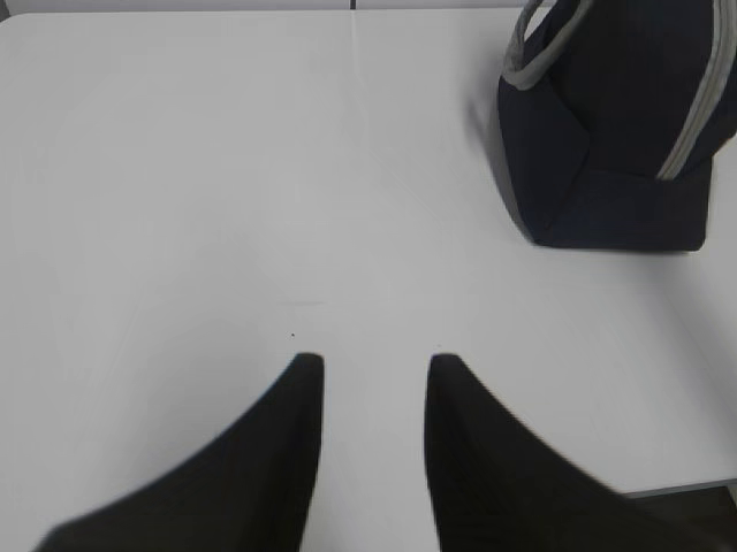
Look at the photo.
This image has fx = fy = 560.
the lunch bag @ (610, 128) forward distance from tips along the gripper's pointing direction - 29.9 cm
jaw alignment to the lunch bag @ (610, 128) - 16.3 cm to the right, 1.5 cm up
